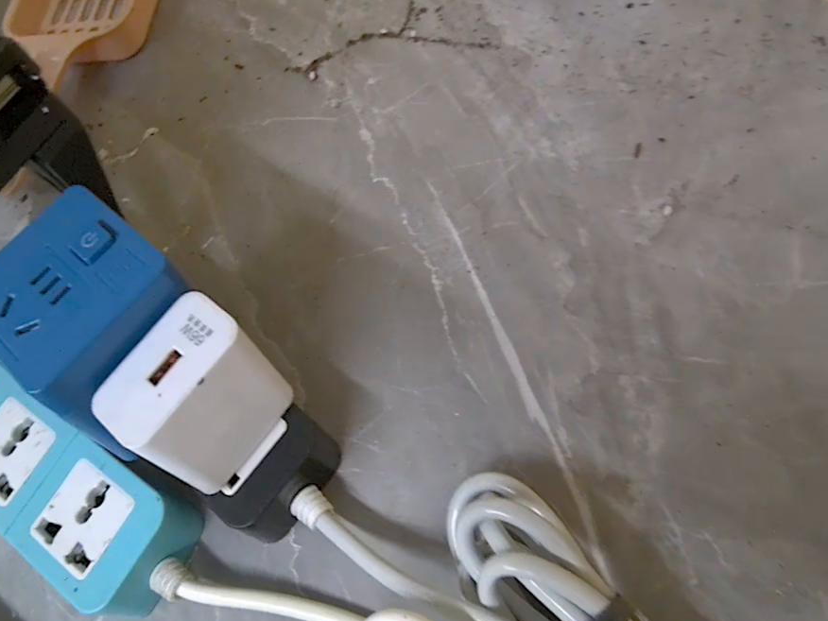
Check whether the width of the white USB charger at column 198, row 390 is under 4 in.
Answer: yes
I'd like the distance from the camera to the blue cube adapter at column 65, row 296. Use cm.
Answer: The blue cube adapter at column 65, row 296 sits about 20.3 cm away.
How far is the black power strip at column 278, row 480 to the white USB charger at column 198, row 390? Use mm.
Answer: Best guess: 53 mm.
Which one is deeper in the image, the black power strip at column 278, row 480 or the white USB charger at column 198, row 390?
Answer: The black power strip is more distant.
